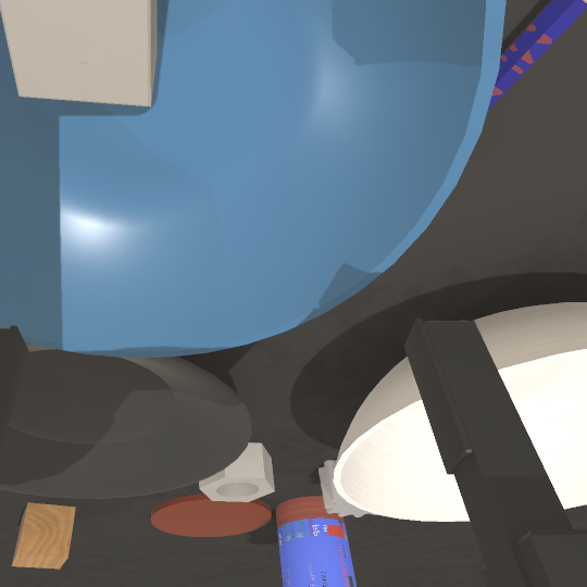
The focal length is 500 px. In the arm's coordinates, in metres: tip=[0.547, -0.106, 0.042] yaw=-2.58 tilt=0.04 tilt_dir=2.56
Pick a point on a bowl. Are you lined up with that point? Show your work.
Bowl: pixel (164, 194)
Where the gripper would land: (211, 176)
Offset right in the picture ≈ -0.014 m
Offset up in the picture ≈ -0.005 m
Picture right, in the arm's axes = (cos(yaw), sin(yaw)) = (cos(-2.58), sin(-2.58)) = (-0.846, -0.533)
Picture up, in the arm's axes = (-sin(yaw), cos(yaw)) = (0.533, -0.846)
Move = offset right × picture right + offset up × picture up = -0.014 × (-0.846, -0.533) + (-0.005) × (0.533, -0.846) = (0.009, 0.012) m
New position = tip + move = (0.547, -0.106) + (0.009, 0.012) = (0.556, -0.094) m
Length of the move = √(0.009² + 0.012²) = 0.015 m
Lined up (within 0.02 m)? 0.015 < 0.02, so yes
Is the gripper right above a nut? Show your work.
Nut: pixel (242, 471)
Where the gripper would land: (211, 176)
Offset right in the picture ≈ 0.013 m
Offset up in the picture ≈ -0.184 m
Picture right, in the arm's axes = (cos(yaw), sin(yaw)) = (cos(-2.58), sin(-2.58)) = (-0.846, -0.533)
Picture up, in the arm's axes = (-sin(yaw), cos(yaw)) = (0.533, -0.846)
Move = offset right × picture right + offset up × picture up = 0.013 × (-0.846, -0.533) + (-0.184) × (0.533, -0.846) = (-0.109, 0.149) m
New position = tip + move = (0.547, -0.106) + (-0.109, 0.149) = (0.438, 0.043) m
Length of the move = √((-0.109)² + 0.149²) = 0.185 m
Lined up (within 0.02 m)? 0.185 ≥ 0.02, so no
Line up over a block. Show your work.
Block: pixel (44, 536)
Where the gripper would land: (211, 176)
Offset right in the picture ≈ -0.120 m
Offset up in the picture ≈ -0.275 m
Picture right, in the arm's axes = (cos(yaw), sin(yaw)) = (cos(-2.58), sin(-2.58)) = (-0.846, -0.533)
Picture up, in the arm's axes = (-sin(yaw), cos(yaw)) = (0.533, -0.846)
Move = offset right × picture right + offset up × picture up = -0.120 × (-0.846, -0.533) + (-0.275) × (0.533, -0.846) = (-0.045, 0.297) m
New position = tip + move = (0.547, -0.106) + (-0.045, 0.297) = (0.502, 0.191) m
Length of the move = √((-0.045)² + 0.297²) = 0.300 m
Lined up before the move (within 0.02 m)? 0.300 ≥ 0.02, so no
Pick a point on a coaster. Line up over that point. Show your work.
Coaster: pixel (209, 516)
Where the gripper would land: (211, 176)
Offset right in the picture ≈ -0.008 m
Offset up in the picture ≈ -0.304 m
Picture right, in the arm's axes = (cos(yaw), sin(yaw)) = (cos(-2.58), sin(-2.58)) = (-0.846, -0.533)
Picture up, in the arm's axes = (-sin(yaw), cos(yaw)) = (0.533, -0.846)
Move = offset right × picture right + offset up × picture up = -0.008 × (-0.846, -0.533) + (-0.304) × (0.533, -0.846) = (-0.155, 0.261) m
New position = tip + move = (0.547, -0.106) + (-0.155, 0.261) = (0.392, 0.155) m
Length of the move = √((-0.155)² + 0.261²) = 0.304 m
Lined up before the move (within 0.02 m)? 0.304 ≥ 0.02, so no
